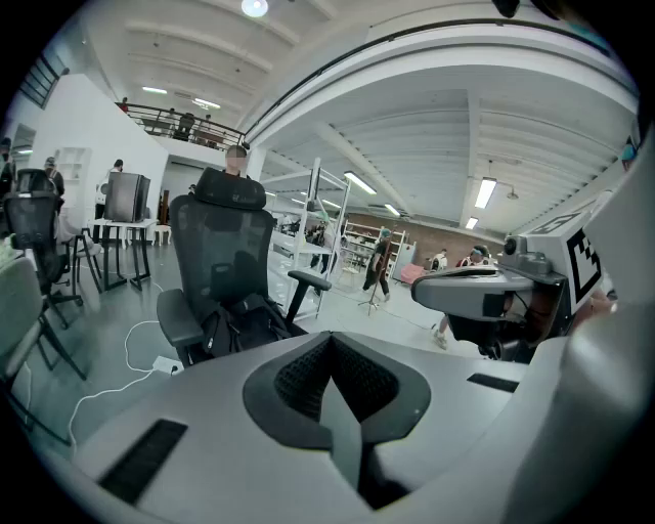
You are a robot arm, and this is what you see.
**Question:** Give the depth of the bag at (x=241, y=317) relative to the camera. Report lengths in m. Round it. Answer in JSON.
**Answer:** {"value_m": 0.64}

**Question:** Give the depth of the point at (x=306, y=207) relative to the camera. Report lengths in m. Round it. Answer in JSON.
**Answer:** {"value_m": 1.50}

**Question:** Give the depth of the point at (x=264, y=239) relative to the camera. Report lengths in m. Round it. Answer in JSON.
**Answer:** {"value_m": 0.83}

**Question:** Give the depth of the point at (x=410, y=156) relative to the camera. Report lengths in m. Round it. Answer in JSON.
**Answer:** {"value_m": 2.23}

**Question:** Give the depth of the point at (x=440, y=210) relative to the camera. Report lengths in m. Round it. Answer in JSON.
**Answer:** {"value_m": 4.31}

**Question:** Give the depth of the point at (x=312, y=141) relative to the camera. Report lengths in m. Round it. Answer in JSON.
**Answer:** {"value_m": 2.51}

